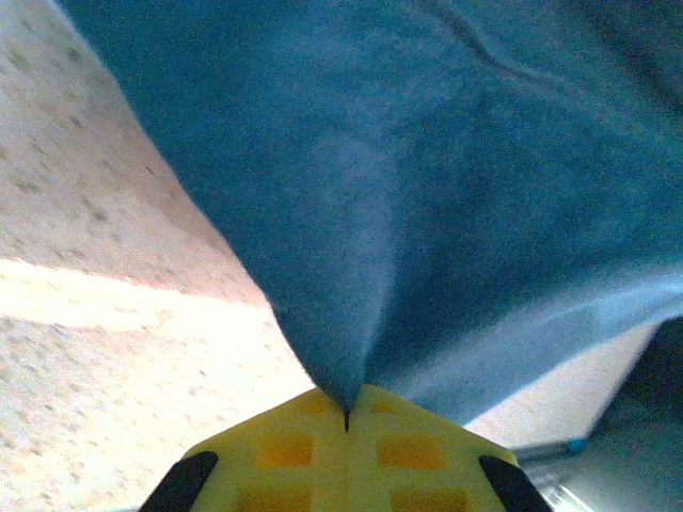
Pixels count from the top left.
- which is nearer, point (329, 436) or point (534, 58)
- Point (329, 436).
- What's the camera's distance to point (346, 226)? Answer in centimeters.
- ~17.7 cm.
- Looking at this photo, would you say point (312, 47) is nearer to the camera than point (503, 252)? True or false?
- True.
